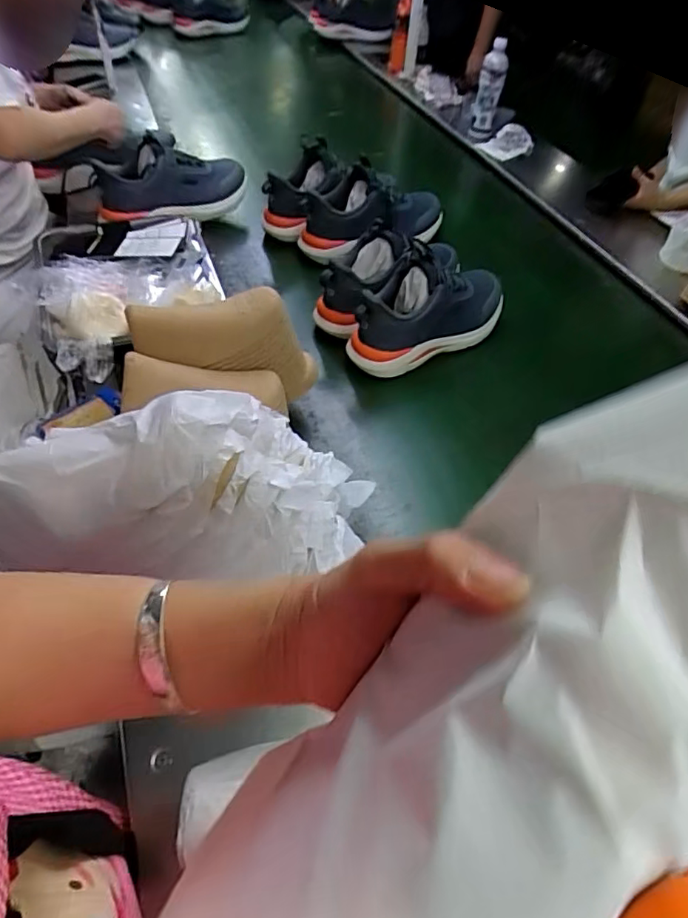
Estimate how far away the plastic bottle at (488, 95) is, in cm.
158.5
